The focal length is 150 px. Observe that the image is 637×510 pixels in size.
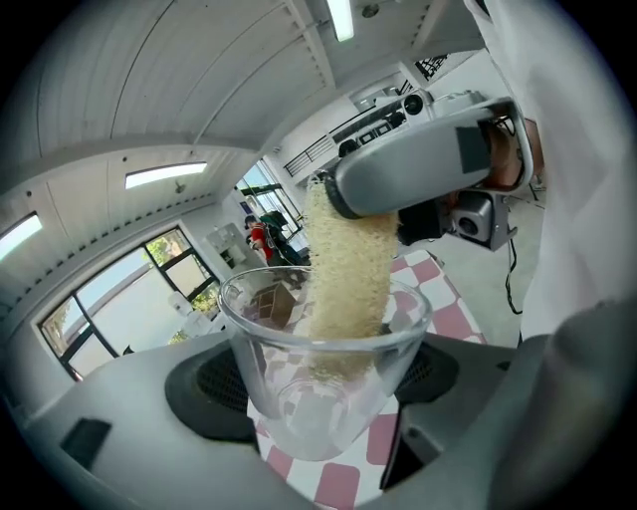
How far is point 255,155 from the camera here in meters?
2.811

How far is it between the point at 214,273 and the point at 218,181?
7.539ft

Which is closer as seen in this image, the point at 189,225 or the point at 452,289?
the point at 452,289

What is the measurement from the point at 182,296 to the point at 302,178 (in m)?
8.053

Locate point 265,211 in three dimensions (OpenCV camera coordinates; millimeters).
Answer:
(-2207, -1731, 5706)

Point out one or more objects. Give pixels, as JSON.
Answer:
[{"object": "clear glass cup", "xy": [323, 375]}]

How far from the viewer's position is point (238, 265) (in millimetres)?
3116

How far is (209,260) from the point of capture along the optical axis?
302.3 centimetres

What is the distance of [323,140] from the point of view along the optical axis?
679.0 cm

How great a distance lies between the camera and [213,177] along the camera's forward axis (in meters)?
2.814

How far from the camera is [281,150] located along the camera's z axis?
23.872 ft

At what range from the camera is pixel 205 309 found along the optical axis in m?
2.764

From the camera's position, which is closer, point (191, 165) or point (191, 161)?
point (191, 165)

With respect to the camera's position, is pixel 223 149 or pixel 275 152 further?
pixel 275 152

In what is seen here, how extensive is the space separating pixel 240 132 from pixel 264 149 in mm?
726

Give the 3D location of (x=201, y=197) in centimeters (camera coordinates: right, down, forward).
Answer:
(-309.2, -148.7, 317.5)

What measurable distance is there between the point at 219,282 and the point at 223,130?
10.511 feet

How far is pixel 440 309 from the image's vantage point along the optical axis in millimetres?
263
